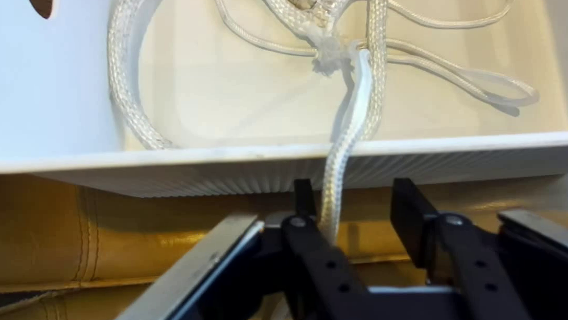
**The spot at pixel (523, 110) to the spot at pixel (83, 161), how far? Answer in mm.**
Roughly 333 millimeters in a straight line.

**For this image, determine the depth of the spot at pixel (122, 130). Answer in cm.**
I'd say 28.7 centimeters.

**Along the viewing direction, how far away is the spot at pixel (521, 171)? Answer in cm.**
The depth is 23.1 centimeters.

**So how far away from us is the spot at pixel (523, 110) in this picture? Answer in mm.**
322 millimeters.

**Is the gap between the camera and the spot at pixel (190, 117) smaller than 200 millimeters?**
No

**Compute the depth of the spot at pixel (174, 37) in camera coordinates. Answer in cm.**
I'd estimate 32.2 centimeters.

